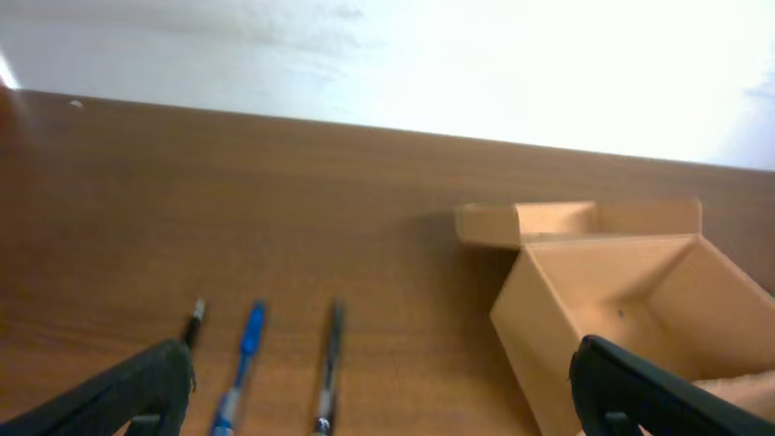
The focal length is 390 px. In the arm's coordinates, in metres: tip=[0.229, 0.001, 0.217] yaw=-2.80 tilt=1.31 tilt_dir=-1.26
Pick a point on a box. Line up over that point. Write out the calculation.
Box: pixel (649, 291)
Spot straight below the gripper: below the image
Gap right in the image ≈ 0.314 m
Gap up in the image ≈ 0.217 m
Image right, in the arm's axes = (cos(yaw), sin(yaw)) = (cos(-2.80), sin(-2.80)) = (-0.942, -0.335)
Image up, in the arm's axes = (-sin(yaw), cos(yaw)) = (0.335, -0.942)
Move = gap right · image right + gap up · image up = 0.314 · (-0.942, -0.335) + 0.217 · (0.335, -0.942) = (-0.223, -0.310) m
Goal = tip + move = (0.229, 0.001) + (-0.223, -0.310) = (0.006, -0.309) m
Distance to move = √((-0.223)² + (-0.310)²) = 0.382 m
Lined up before moving (within 0.02 m)? 0.382 ≥ 0.02, so no
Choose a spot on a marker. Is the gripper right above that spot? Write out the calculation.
Marker: pixel (251, 339)
Spot straight below the gripper: below the image
Gap right in the image ≈ -0.089 m
Gap up in the image ≈ 0.135 m
Image right, in the arm's axes = (cos(yaw), sin(yaw)) = (cos(-2.80), sin(-2.80)) = (-0.942, -0.335)
Image up, in the arm's axes = (-sin(yaw), cos(yaw)) = (0.335, -0.942)
Move = gap right · image right + gap up · image up = -0.089 · (-0.942, -0.335) + 0.135 · (0.335, -0.942) = (0.129, -0.097) m
Goal = tip + move = (0.229, 0.001) + (0.129, -0.097) = (0.358, -0.096) m
Distance to move = √(0.129² + (-0.097)²) = 0.161 m
Lined up (within 0.02 m)? 0.161 ≥ 0.02, so no
